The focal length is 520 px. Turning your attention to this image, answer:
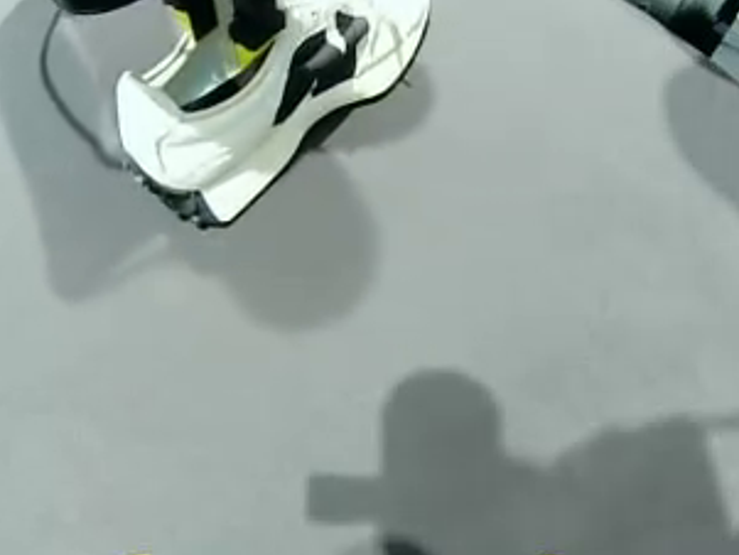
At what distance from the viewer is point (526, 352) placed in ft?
1.040

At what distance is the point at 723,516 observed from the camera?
0.878 feet

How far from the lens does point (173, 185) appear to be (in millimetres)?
315

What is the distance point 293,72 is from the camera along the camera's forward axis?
1.050 feet

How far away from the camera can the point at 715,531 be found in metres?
0.265

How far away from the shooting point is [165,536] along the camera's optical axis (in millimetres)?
289

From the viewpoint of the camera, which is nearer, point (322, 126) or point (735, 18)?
point (322, 126)

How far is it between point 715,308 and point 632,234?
0.083 meters

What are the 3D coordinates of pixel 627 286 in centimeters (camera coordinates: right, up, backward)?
(17.7, 0.0, -32.8)

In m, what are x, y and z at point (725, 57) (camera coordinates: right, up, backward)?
(0.594, 0.415, -0.683)

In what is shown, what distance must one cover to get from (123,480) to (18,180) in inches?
11.84

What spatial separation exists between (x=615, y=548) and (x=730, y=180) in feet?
1.012

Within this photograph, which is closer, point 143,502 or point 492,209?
point 143,502

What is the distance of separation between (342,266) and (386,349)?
0.209 feet

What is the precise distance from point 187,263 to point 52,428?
0.521 ft

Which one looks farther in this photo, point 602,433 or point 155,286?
point 155,286

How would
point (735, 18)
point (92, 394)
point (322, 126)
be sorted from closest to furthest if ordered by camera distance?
point (92, 394) < point (322, 126) < point (735, 18)

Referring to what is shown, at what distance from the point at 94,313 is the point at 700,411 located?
438 mm

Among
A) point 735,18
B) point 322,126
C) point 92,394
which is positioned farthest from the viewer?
point 735,18

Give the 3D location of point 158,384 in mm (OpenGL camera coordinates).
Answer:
(-143, -68, -326)

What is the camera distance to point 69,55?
456 mm

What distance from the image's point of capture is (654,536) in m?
0.269

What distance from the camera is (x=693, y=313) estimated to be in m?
0.319
